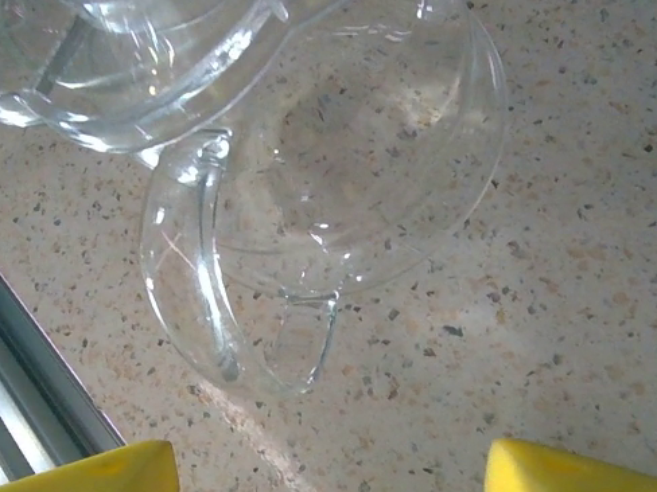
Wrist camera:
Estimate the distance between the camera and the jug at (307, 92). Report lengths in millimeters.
191

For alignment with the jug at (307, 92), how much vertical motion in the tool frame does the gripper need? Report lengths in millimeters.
up by 46

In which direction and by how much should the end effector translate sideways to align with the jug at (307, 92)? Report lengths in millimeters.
left by 7

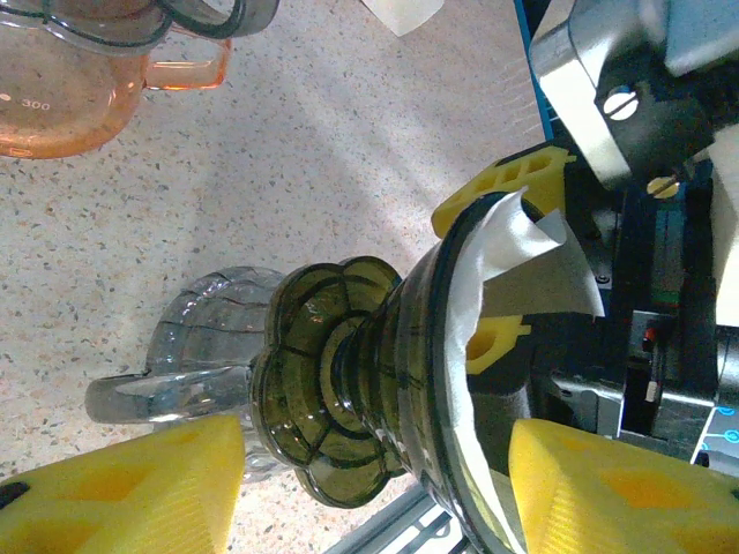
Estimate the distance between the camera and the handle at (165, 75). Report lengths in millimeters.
217

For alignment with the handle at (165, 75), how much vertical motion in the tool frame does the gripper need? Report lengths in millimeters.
up by 61

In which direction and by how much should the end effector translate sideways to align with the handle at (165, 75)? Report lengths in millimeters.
left by 104

